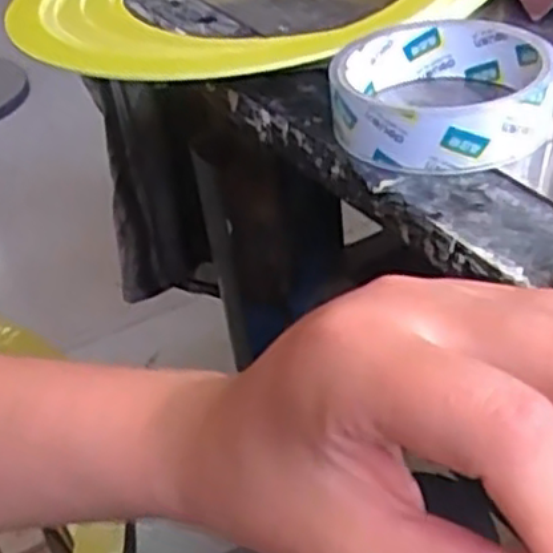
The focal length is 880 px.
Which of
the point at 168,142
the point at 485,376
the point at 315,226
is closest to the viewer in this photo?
the point at 485,376

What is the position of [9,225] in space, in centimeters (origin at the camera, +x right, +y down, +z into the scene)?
(-65.0, -12.5, 216.6)

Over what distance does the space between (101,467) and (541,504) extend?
0.439 ft

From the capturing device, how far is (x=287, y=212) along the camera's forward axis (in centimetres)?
54.1

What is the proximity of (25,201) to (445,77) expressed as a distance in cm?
189.0

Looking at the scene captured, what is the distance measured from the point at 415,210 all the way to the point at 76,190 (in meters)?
1.875

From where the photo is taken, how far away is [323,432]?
0.603ft

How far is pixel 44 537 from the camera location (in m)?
1.030

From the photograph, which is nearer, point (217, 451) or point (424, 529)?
point (424, 529)

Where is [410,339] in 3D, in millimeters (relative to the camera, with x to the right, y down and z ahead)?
(27, 13, 180)

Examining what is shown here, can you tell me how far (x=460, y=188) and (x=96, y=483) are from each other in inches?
6.52

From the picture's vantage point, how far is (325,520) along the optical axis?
0.190m

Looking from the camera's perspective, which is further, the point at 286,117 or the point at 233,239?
the point at 233,239

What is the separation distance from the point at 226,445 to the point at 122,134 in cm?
55.2

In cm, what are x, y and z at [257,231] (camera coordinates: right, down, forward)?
(-1.2, -2.8, 56.3)

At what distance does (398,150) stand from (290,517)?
0.563 ft

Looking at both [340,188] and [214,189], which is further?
[214,189]

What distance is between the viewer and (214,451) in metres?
0.219

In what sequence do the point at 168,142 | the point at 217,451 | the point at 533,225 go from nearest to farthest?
the point at 217,451, the point at 533,225, the point at 168,142

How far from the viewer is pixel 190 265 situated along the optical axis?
2.623ft

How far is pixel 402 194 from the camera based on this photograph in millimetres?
325

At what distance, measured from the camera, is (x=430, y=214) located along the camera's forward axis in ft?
1.009

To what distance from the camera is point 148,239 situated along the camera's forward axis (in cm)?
78.2
